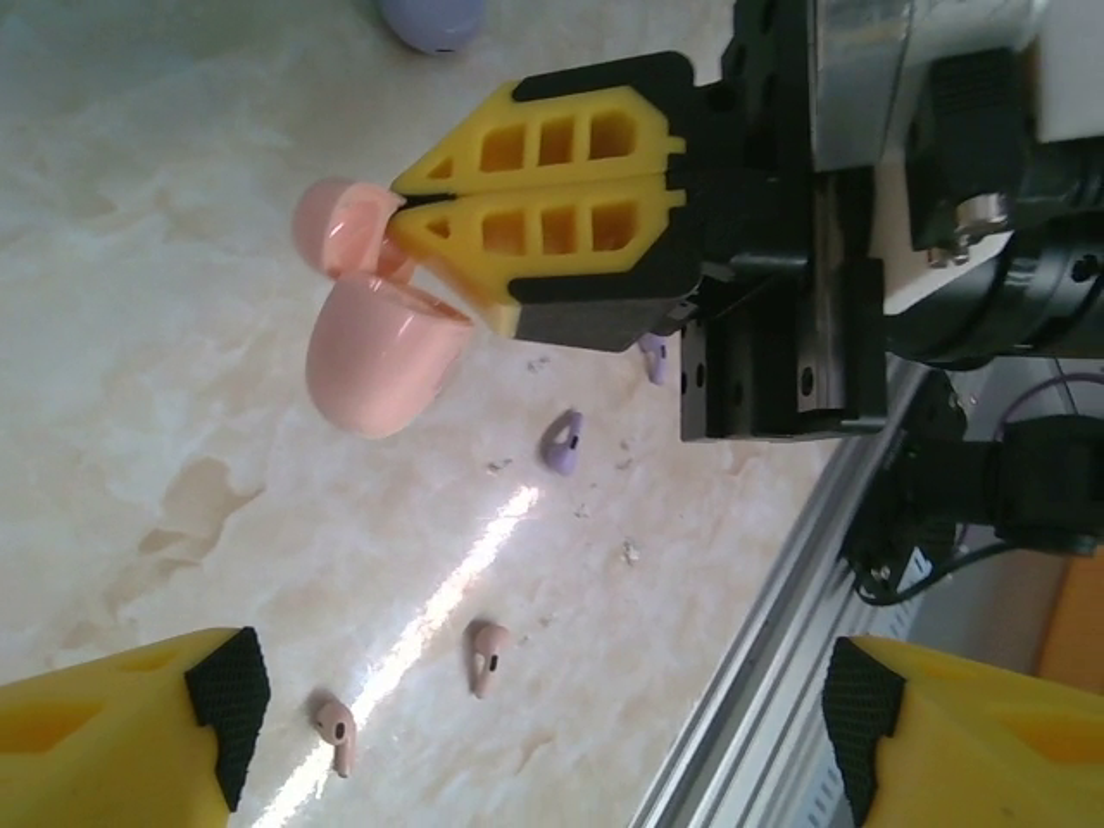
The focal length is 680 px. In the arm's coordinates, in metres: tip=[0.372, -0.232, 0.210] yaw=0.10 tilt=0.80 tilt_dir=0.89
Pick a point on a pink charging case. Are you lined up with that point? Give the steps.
Pink charging case: pixel (385, 349)
Spot straight below the gripper: (237, 544)
Gap right in the picture ~ -0.005 m, ignoring height (the point only appears right of the landing spot because of the viewpoint)
Gap up in the picture ~ 0.051 m
Picture right, in the arm's axes = (cos(yaw), sin(yaw)) = (cos(0.10), sin(0.10)) = (0.995, 0.100)
Picture up, in the arm's axes = (-sin(yaw), cos(yaw)) = (-0.100, 0.995)
Move = gap right * picture right + gap up * picture up = -0.005 * (0.995, 0.100) + 0.051 * (-0.100, 0.995) = (-0.010, 0.050) m
Goal = tip + move = (0.372, -0.232) + (-0.010, 0.050) = (0.362, -0.182) m
Length of the move = sqrt((-0.010)**2 + 0.050**2) = 0.051 m
Lined up (within 0.02 m)? 0.051 >= 0.02, so no
